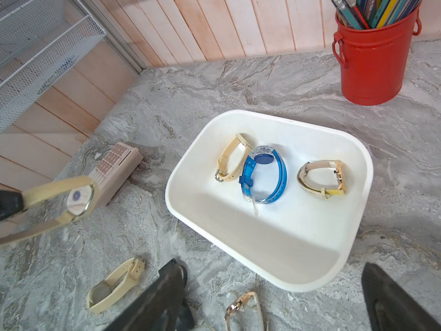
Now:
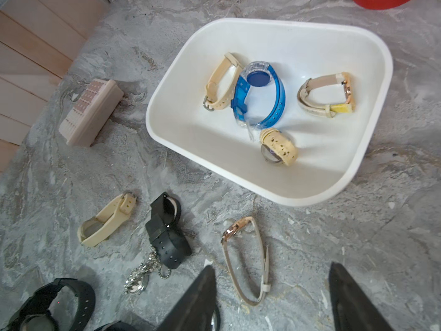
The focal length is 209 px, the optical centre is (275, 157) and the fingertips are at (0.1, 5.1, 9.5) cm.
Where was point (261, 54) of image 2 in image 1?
[267, 137]
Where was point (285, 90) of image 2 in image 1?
[287, 170]
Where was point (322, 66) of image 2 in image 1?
[318, 153]
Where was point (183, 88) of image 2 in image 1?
[199, 162]
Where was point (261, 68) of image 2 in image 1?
[267, 151]
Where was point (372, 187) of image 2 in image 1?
[364, 268]
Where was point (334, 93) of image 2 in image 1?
[328, 175]
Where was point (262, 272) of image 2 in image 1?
out of view
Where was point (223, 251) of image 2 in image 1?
[226, 326]
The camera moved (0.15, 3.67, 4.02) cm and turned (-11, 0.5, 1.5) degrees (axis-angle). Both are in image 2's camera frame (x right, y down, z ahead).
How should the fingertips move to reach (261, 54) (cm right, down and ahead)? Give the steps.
In image 1: (267, 137)
Lens distortion: small, but non-square pixels can throw off triangulation
Depth by eye ≈ 28.0 cm
Right of the camera ≈ -1.8 cm
Down from the camera ≈ -12.9 cm
From the fingertips = (right, down, depth) − fingertips = (-1.8, -12.9, 28.0) − (0.1, 5.1, 9.5) = (-1.9, -18.0, 18.5) cm
Is that point where the fingertips would close? no
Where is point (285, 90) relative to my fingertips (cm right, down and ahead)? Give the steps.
In image 1: (287, 170)
Lens distortion: small, but non-square pixels can throw off triangulation
Depth by eye ≈ 27.3 cm
Right of the camera ≈ 1.4 cm
Down from the camera ≈ -8.1 cm
From the fingertips = (right, down, depth) − fingertips = (1.4, -8.1, 27.3) − (0.1, 5.1, 9.5) = (1.3, -13.2, 17.8) cm
Is that point where the fingertips would close? no
